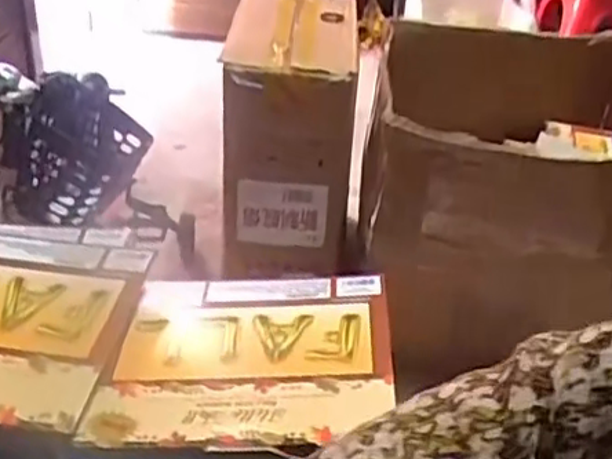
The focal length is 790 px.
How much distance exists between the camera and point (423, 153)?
1.298 m

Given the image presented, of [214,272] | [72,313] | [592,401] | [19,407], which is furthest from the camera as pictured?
[214,272]

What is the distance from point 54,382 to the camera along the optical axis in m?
0.483

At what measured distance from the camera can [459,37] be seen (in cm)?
180.7

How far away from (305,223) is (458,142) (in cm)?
46.4

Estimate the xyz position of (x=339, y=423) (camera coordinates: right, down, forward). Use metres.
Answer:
(0.020, 0.115, 0.465)

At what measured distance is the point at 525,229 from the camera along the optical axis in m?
1.389

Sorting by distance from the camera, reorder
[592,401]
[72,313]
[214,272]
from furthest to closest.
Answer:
[214,272]
[72,313]
[592,401]

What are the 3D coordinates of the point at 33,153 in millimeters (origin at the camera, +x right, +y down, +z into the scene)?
(-347, -97, 1006)

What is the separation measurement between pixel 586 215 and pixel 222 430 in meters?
1.098

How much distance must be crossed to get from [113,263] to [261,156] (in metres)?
1.051

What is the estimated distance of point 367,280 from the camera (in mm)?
583

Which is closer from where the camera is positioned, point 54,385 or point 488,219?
point 54,385

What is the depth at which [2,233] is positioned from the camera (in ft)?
1.940

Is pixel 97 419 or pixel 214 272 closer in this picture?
pixel 97 419

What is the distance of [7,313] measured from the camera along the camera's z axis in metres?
0.530

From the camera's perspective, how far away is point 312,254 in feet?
5.637

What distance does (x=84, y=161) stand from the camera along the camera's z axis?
102.8cm

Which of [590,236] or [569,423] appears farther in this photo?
[590,236]

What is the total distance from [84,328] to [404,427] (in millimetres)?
265

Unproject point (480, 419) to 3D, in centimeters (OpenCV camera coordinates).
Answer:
(7.2, 7.8, 32.4)

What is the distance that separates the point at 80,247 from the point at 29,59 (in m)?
1.830

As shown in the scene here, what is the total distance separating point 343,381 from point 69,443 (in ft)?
0.558
